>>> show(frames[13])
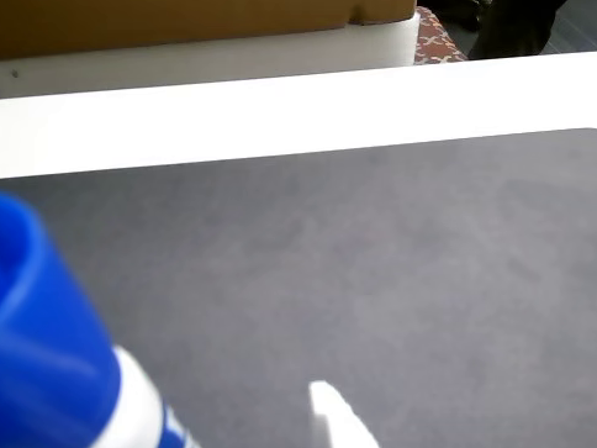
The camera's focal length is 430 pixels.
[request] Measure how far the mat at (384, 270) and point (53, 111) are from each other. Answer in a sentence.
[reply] The estimated distance from point (53, 111) to the mat at (384, 270) is 21.2 centimetres.
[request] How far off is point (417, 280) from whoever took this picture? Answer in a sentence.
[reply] Relative to the camera, point (417, 280) sits at a depth of 16.2 centimetres.
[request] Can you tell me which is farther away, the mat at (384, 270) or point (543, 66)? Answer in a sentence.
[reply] Comparing the mat at (384, 270) with point (543, 66), the object at greater depth is point (543, 66).
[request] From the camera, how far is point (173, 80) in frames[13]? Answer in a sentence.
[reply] Along the camera's viewing axis, point (173, 80) in frames[13] is 37.0 centimetres out.
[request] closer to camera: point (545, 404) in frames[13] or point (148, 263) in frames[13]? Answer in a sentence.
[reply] Of the two, point (545, 404) in frames[13] and point (148, 263) in frames[13], the one nearest the camera is point (545, 404) in frames[13].
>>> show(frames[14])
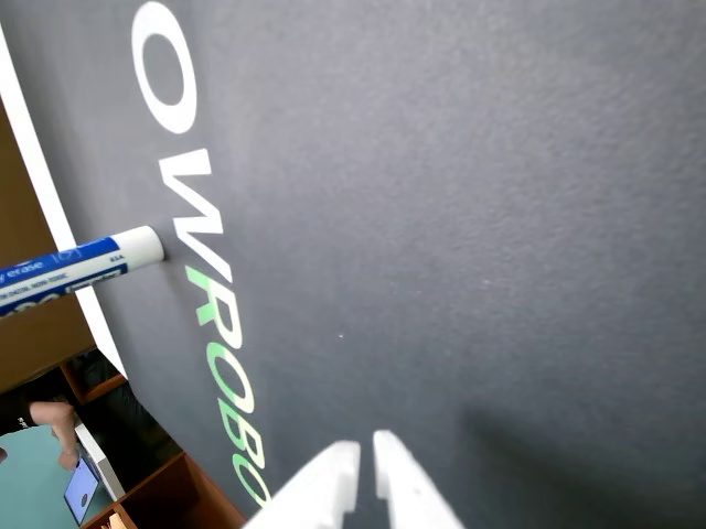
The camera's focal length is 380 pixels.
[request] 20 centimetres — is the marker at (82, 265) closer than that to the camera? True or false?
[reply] True.
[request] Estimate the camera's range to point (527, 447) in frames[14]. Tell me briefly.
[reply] The depth of point (527, 447) in frames[14] is 8.6 centimetres.
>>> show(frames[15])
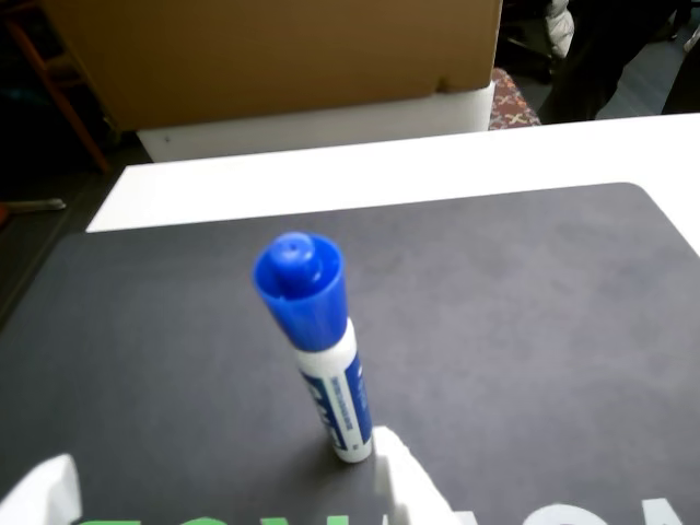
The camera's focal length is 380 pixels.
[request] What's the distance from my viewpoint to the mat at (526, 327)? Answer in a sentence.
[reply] The distance between the lens and the mat at (526, 327) is 18.6 centimetres.
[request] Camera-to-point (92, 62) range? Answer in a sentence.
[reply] From the viewpoint of this photo, point (92, 62) is 35.2 centimetres away.
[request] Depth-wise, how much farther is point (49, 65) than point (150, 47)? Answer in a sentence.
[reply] The additional distance from the camera to point (49, 65), beyond point (150, 47), is 80.2 centimetres.
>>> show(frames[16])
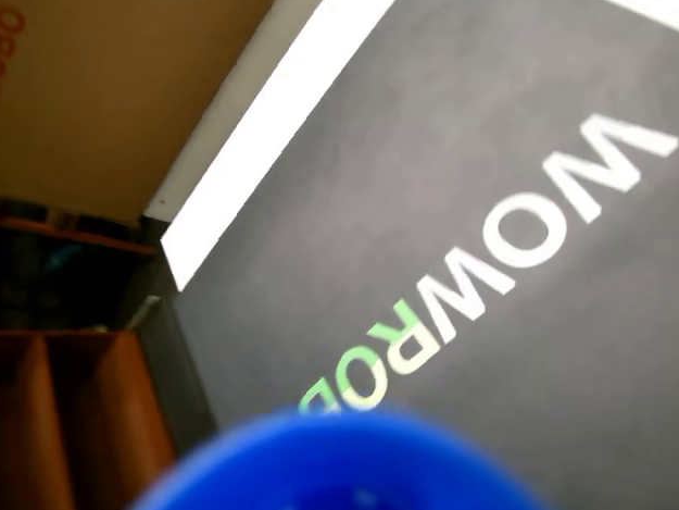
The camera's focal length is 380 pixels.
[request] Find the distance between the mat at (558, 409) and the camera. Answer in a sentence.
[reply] The range from the camera to the mat at (558, 409) is 17.8 centimetres.
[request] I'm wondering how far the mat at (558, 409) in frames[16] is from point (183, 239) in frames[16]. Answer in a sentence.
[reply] Measured in 3D, the distance from point (183, 239) in frames[16] to the mat at (558, 409) in frames[16] is 36.0 centimetres.
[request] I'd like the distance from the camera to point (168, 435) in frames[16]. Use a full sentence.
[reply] The distance from the camera to point (168, 435) in frames[16] comes out to 161.5 centimetres.
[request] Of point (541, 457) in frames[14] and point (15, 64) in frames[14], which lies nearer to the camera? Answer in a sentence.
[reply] Weighing point (541, 457) in frames[14] against point (15, 64) in frames[14] for camera distance, the nearer is point (541, 457) in frames[14].
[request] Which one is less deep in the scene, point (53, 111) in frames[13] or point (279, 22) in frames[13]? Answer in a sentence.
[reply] Between point (53, 111) in frames[13] and point (279, 22) in frames[13], the lens is nearest to point (53, 111) in frames[13].
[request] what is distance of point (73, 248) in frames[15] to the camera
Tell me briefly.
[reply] Point (73, 248) in frames[15] sits 25.9 centimetres from the camera.
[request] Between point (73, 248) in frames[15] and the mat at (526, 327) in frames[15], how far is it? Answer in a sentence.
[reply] The straight-line distance between the mat at (526, 327) in frames[15] and point (73, 248) in frames[15] is 28.6 centimetres.
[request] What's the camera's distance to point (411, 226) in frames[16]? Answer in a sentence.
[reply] Point (411, 226) in frames[16] appears at a camera distance of 24.1 centimetres.
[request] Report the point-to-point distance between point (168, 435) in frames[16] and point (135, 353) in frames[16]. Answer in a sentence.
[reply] Measured in 3D, the distance from point (168, 435) in frames[16] to point (135, 353) in frames[16] is 41.5 centimetres.
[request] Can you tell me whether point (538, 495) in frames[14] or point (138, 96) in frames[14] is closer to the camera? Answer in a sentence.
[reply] Comparing how far point (538, 495) in frames[14] and point (138, 96) in frames[14] are from the camera, the nearer is point (538, 495) in frames[14].
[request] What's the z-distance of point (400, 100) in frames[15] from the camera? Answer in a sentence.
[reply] Point (400, 100) in frames[15] appears at a camera distance of 38.1 centimetres.
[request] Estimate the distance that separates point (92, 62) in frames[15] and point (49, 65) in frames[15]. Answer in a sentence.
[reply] The vector from point (92, 62) in frames[15] to point (49, 65) in frames[15] has a length of 112.3 centimetres.
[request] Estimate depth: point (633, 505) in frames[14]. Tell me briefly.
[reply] Point (633, 505) in frames[14] sits 7.4 centimetres from the camera.
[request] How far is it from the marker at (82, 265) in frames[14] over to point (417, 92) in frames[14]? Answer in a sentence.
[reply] The distance separating the marker at (82, 265) in frames[14] and point (417, 92) in frames[14] is roughly 15.4 centimetres.
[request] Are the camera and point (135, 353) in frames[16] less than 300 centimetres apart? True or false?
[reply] True.
